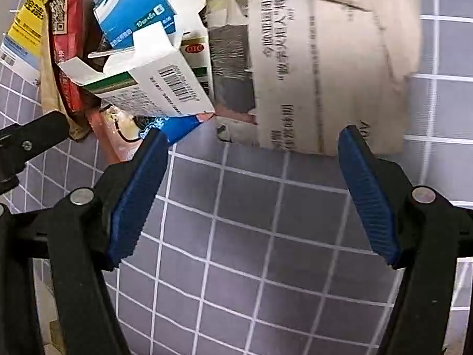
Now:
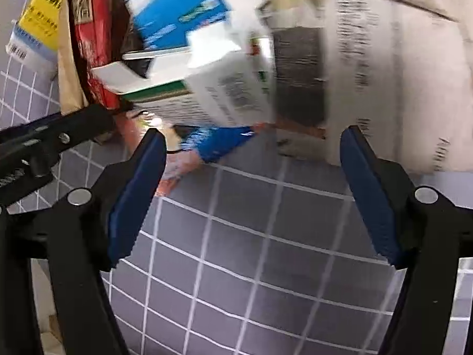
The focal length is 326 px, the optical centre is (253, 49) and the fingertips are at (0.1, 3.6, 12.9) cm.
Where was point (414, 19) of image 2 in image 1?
[328, 12]
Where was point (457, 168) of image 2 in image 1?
[380, 150]
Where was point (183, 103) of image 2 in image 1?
[132, 93]
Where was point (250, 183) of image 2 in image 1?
[198, 167]
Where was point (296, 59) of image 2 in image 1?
[228, 53]
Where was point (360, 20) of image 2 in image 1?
[278, 16]
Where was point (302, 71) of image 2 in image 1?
[233, 64]
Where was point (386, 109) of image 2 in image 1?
[306, 96]
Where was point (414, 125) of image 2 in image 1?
[333, 110]
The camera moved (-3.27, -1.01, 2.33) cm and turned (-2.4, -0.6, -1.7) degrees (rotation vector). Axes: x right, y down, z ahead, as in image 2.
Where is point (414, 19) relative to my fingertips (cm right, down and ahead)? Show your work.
In image 1: (328, 12)
Lens distortion: too large to triangulate
Depth by eye ≈ 13.0 cm
Right of the camera ≈ 7.0 cm
Down from the camera ≈ -1.3 cm
From the fingertips = (right, down, depth) − fingertips = (7.0, -1.3, 13.0) − (0.1, 3.6, 12.9) = (6.9, -4.9, 0.1) cm
Is that point where the fingertips would close? no
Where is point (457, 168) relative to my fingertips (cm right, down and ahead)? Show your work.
In image 1: (380, 150)
Lens distortion: too large to triangulate
Depth by eye ≈ 12.3 cm
Right of the camera ≈ 9.6 cm
Down from the camera ≈ 5.5 cm
From the fingertips = (right, down, depth) − fingertips = (9.6, 5.5, 12.3) − (0.1, 3.6, 12.9) = (9.5, 1.9, -0.6) cm
Is that point where the fingertips would close? no
